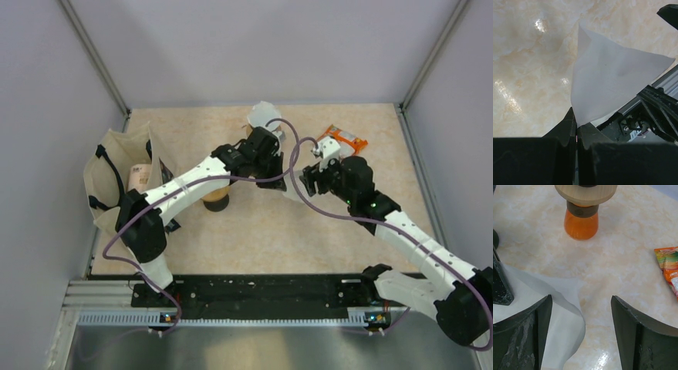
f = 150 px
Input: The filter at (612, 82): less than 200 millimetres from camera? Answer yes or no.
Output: yes
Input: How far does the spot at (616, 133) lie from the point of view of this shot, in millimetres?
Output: approximately 458 millimetres
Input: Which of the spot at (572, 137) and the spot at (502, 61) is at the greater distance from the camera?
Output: the spot at (502, 61)
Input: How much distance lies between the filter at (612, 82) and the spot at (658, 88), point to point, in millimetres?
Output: approximately 438 millimetres
